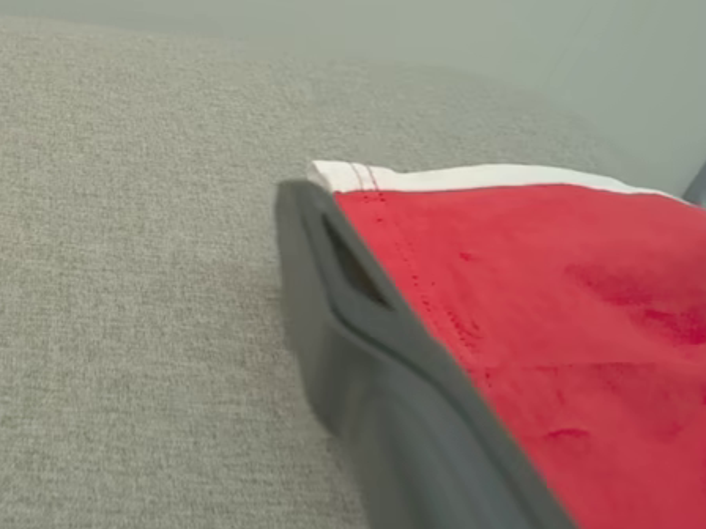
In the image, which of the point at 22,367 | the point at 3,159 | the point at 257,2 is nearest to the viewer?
the point at 22,367

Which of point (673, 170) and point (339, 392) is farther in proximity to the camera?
point (673, 170)

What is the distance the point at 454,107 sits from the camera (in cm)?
47.2

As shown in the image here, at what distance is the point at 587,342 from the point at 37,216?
17.4 cm

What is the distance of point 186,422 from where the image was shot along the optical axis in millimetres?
230

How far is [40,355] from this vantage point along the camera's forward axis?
0.731 feet

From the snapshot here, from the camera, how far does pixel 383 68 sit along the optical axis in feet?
1.609

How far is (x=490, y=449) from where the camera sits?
0.078 m

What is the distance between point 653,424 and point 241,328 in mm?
113

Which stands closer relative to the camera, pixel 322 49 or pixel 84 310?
pixel 84 310

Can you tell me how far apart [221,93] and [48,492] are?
24.2 centimetres

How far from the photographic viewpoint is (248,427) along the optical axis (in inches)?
9.37

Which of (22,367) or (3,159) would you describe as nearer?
(22,367)

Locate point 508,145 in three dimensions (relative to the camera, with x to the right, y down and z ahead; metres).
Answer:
(0.078, -0.064, 0.449)

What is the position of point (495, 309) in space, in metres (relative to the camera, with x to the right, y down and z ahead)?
(0.035, 0.011, 0.228)

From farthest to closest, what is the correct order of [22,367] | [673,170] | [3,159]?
[673,170] > [3,159] > [22,367]

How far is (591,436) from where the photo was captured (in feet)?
0.715

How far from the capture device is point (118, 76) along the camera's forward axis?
369 millimetres

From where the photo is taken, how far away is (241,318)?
268 mm

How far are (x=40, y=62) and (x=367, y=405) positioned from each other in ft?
1.090

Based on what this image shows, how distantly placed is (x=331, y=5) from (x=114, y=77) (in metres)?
0.480

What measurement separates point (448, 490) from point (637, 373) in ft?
0.553

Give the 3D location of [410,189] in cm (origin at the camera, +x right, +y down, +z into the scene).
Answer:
(1.7, -2.3, 25.9)
